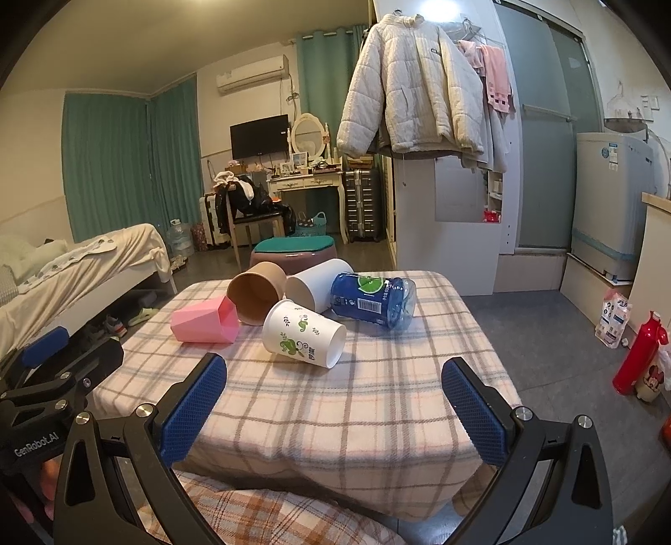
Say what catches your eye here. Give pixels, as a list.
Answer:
- red flask (637, 351)

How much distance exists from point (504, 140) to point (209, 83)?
3379 mm

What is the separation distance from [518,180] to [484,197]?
0.249 meters

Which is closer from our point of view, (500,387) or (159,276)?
(500,387)

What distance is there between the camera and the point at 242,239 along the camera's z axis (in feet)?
8.405

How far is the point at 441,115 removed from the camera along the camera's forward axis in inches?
33.51

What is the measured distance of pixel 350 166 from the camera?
7.481 feet

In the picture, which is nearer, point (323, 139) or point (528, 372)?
point (528, 372)

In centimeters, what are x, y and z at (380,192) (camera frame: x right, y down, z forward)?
(42.4, -84.1, 233.4)

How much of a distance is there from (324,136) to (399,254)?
5.969 ft

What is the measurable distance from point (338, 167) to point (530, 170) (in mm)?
1757

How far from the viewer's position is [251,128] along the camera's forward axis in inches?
98.69

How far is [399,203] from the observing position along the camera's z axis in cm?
124.2

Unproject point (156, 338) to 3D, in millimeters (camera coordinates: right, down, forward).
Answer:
(-315, 100, 368)

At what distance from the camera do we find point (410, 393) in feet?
0.807

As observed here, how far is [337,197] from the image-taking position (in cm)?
253.0

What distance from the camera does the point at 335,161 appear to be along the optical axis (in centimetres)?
245.4

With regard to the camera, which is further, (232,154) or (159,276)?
(232,154)
